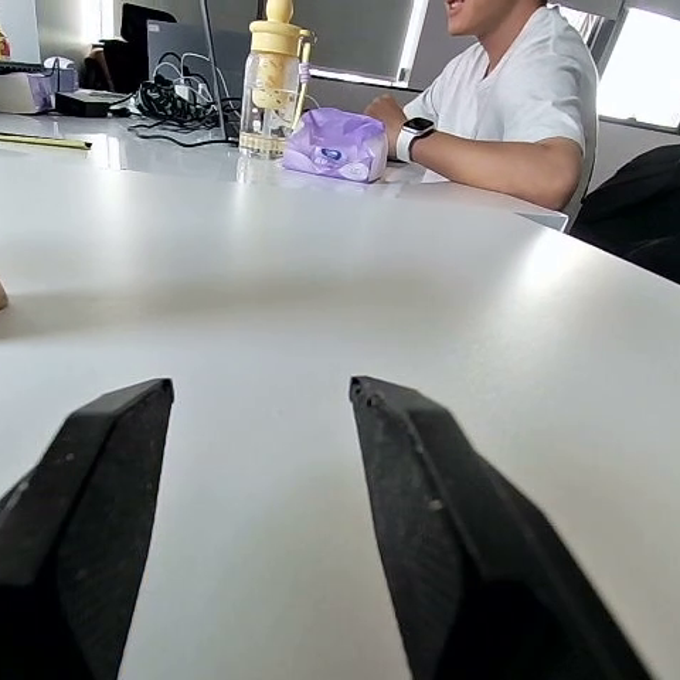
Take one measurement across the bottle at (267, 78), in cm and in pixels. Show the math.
Real span ≈ 9.3 cm
Edge pixels: (245, 76), (306, 82)
Span in pixels = √((306 - 245)² + (82 - 76)²) = 61 px
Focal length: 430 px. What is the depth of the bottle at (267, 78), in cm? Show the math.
Depth = focal length × real span / span in pixels = 430 × 9.3 / 61 = 65.6 cm
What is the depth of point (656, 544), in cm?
14.0
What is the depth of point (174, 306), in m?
0.230
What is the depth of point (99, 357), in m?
0.184
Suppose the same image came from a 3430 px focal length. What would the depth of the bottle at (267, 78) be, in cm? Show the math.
Depth = focal length × real span / span in pixels = 3430 × 9.3 / 61 = 522.9 cm
